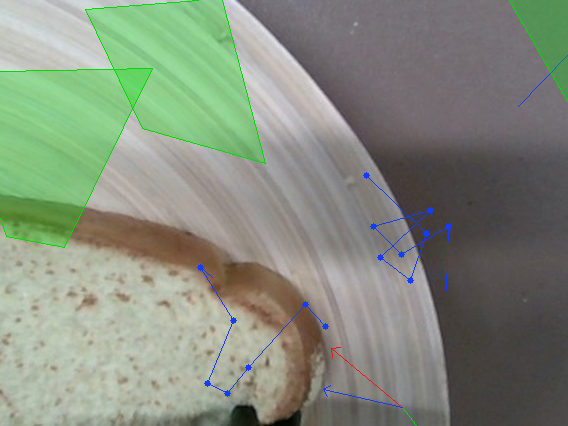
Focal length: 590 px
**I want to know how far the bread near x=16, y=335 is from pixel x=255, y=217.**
about 66 millimeters

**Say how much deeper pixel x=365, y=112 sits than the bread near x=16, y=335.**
about 27 millimeters

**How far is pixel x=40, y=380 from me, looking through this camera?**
about 149 millimeters

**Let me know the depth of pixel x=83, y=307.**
about 143 millimeters

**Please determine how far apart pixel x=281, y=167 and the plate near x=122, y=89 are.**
about 43 millimeters

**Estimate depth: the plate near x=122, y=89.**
about 146 millimeters

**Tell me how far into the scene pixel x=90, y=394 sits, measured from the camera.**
about 148 millimeters

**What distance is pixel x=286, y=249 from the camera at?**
about 148 millimeters

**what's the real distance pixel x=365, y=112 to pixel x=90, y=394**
about 107 millimeters

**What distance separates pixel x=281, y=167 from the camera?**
about 142 millimeters

